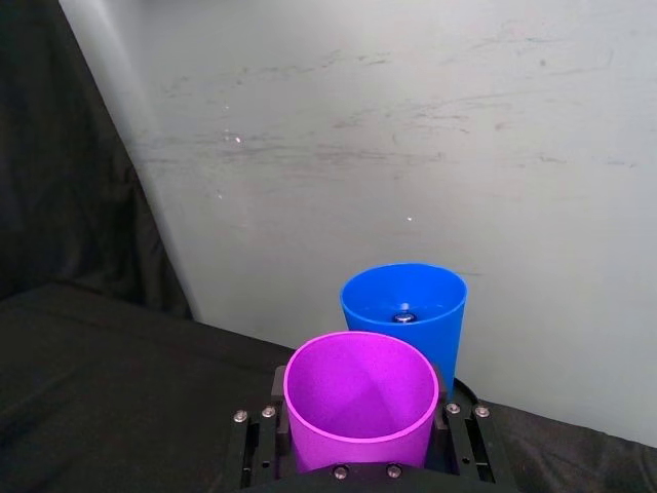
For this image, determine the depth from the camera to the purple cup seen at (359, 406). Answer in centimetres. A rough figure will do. 15
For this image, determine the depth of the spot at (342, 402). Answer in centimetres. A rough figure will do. 15
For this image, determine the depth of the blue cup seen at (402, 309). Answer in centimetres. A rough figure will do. 23
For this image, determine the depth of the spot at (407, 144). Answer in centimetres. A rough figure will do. 60
